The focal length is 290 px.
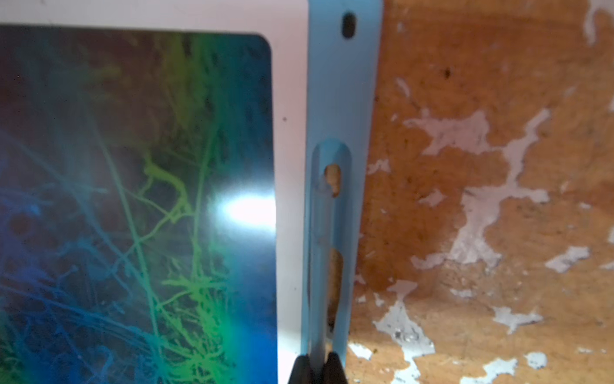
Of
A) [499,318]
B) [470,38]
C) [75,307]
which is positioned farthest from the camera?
[75,307]

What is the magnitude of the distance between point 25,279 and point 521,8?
18.0 cm

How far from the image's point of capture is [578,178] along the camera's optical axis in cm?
6.9

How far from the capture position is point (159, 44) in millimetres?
77

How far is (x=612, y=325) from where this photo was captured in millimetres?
79

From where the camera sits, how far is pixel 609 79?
0.061 m

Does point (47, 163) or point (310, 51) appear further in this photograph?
point (47, 163)

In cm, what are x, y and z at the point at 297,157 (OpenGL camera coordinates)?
(-0.2, 0.9, -8.1)

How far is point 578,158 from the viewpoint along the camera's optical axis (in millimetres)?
67

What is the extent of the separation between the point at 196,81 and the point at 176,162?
2.3 centimetres

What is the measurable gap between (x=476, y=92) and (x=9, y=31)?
0.121 metres

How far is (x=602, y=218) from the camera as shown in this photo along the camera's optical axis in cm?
7.0

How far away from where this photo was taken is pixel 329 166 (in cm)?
8.0

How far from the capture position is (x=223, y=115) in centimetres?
8.0

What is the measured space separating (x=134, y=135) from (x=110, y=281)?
5.7 cm

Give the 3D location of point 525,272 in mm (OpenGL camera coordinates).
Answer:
(61, -21, -79)

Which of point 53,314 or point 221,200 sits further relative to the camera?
point 53,314

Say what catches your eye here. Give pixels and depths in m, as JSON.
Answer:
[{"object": "light-blue stylus", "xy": [321, 239], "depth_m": 0.088}]
